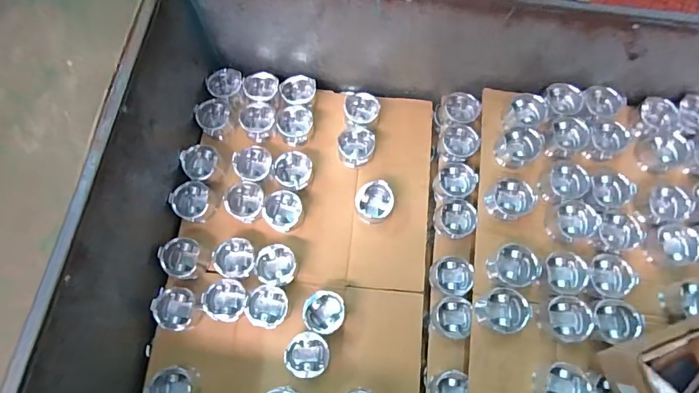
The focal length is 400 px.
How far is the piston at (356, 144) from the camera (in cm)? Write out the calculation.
Edge pixels: (356, 125), (356, 168)
True span ≈ 8.7 cm
Apparent span = 168 - 125 = 43 px
Depth = focal length × true span / apparent span = 400 × 8.7 / 43 = 80.9 cm
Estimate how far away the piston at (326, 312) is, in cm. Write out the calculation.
Edge pixels: (323, 290), (323, 335)
True span ≈ 8.0 cm
Apparent span = 335 - 290 = 45 px
Depth = focal length × true span / apparent span = 400 × 8.0 / 45 = 71.1 cm
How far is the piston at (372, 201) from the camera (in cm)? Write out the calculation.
Edge pixels: (374, 180), (374, 223)
True span ≈ 8.4 cm
Apparent span = 223 - 180 = 43 px
Depth = focal length × true span / apparent span = 400 × 8.4 / 43 = 78.1 cm
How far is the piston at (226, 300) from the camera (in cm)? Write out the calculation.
Edge pixels: (201, 300), (246, 300)
True span ≈ 8.2 cm
Apparent span = 246 - 201 = 45 px
Depth = focal length × true span / apparent span = 400 × 8.2 / 45 = 72.9 cm
